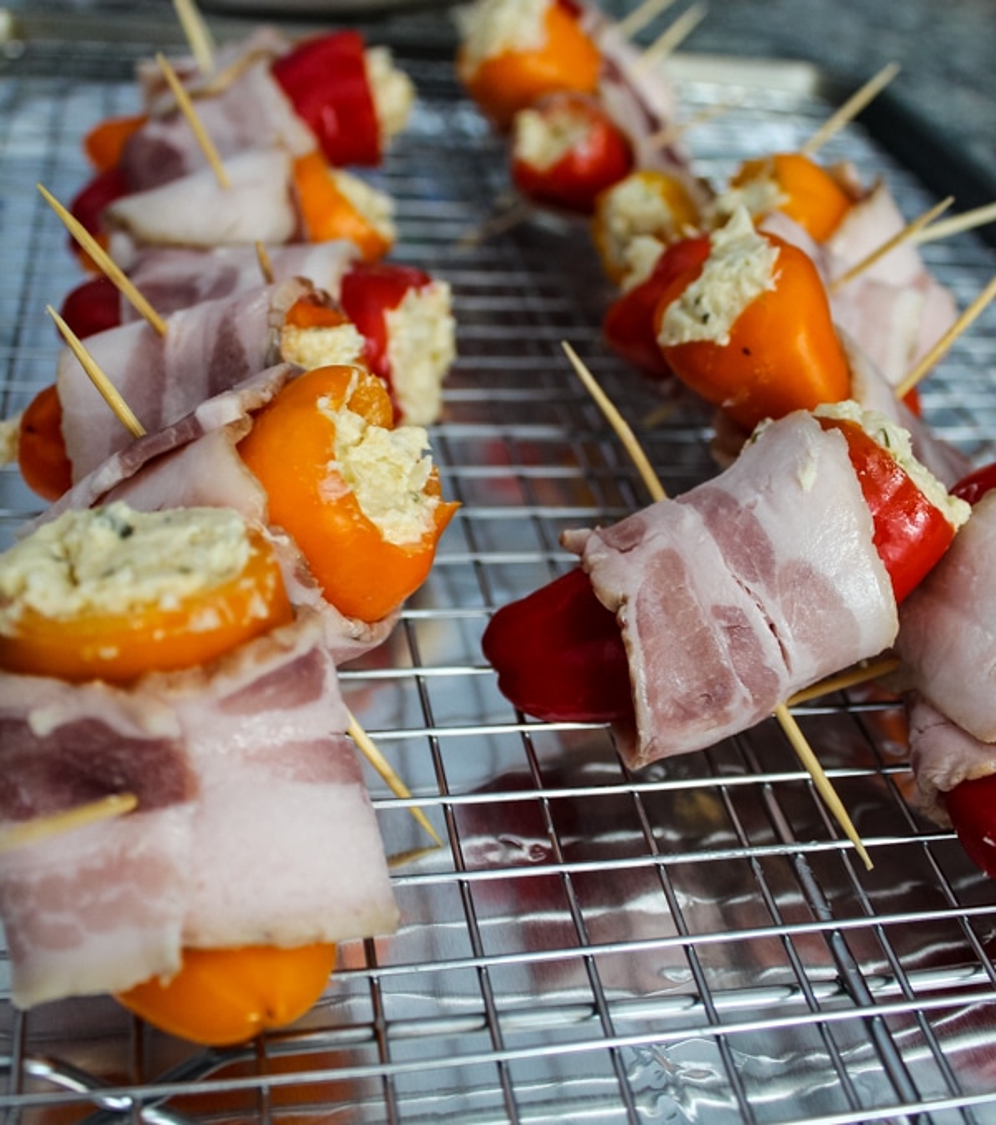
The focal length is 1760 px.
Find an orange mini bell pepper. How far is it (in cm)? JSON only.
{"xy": [332, 496], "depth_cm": 18.4}
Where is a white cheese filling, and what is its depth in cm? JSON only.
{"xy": [382, 473], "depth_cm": 18.9}
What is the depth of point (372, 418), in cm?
19.0
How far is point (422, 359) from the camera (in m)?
0.236
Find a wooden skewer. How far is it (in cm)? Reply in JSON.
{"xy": [781, 709], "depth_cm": 20.2}
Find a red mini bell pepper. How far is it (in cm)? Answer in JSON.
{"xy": [588, 637], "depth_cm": 19.9}
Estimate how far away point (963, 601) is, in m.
0.204
